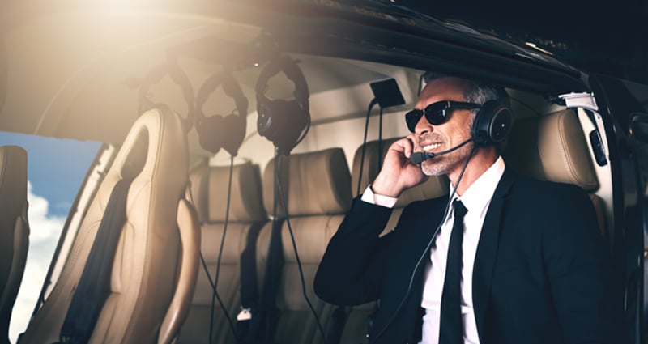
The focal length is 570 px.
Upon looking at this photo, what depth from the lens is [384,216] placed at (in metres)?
1.80

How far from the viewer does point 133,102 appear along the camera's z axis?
9.05ft

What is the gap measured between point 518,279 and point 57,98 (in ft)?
6.23

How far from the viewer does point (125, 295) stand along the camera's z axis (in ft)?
4.75

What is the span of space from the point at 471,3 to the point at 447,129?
3.25 ft

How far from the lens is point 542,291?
1467mm

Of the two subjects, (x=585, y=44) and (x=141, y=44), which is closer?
(x=141, y=44)

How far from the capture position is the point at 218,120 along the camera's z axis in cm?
195

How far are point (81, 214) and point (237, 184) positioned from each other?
32.7 inches

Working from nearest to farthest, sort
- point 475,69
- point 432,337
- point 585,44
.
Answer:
point 475,69
point 432,337
point 585,44

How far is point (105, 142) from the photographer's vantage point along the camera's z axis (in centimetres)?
289

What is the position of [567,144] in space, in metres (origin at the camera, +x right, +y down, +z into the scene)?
(0.76, -0.09, 1.79)

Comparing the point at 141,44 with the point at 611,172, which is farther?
the point at 141,44

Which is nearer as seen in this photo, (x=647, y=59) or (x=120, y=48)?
(x=120, y=48)

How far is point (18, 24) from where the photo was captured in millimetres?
929

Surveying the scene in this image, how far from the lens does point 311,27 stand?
104 centimetres

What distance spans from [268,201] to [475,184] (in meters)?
1.61

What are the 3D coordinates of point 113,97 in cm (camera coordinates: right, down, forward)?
(-97, -34, 262)

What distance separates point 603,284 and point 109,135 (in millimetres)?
2347

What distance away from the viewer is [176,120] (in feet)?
5.38

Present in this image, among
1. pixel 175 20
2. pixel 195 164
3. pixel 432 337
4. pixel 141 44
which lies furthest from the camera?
pixel 195 164

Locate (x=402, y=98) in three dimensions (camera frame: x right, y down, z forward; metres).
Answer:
(0.37, -0.34, 2.66)

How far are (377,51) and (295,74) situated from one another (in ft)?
0.95
